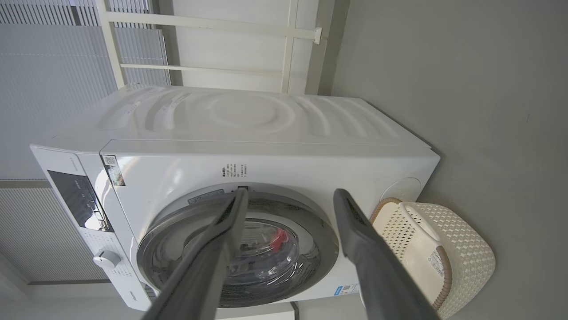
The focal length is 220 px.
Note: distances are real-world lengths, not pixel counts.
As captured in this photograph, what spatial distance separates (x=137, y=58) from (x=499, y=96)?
127.2cm

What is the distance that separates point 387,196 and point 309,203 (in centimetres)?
20.2

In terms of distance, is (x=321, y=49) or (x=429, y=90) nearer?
(x=429, y=90)

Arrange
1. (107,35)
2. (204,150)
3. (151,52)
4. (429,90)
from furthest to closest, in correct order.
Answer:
(151,52), (107,35), (429,90), (204,150)

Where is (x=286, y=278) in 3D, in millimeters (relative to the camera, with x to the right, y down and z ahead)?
(16, 339, 613)

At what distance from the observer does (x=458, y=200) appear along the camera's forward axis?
448 millimetres

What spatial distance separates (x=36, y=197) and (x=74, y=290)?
0.54m

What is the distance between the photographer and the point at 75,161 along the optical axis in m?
0.35

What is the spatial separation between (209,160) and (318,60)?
0.84 m

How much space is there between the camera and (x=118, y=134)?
412 millimetres

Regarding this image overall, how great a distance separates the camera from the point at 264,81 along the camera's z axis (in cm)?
113.7

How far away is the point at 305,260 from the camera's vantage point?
1.852 feet

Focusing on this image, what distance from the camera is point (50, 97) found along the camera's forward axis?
0.95m

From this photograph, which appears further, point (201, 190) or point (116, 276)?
point (116, 276)

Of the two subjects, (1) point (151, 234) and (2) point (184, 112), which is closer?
(1) point (151, 234)

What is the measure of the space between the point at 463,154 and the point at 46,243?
1837mm

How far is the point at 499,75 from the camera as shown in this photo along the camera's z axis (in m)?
0.36

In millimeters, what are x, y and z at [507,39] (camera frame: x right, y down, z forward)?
(383, -203, 343)

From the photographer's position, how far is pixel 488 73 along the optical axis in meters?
0.38

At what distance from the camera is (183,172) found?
0.39m

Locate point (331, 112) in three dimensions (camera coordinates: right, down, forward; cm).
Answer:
(14.2, -13.3, 61.8)

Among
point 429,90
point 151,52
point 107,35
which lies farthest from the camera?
point 151,52

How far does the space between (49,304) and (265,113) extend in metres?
1.54
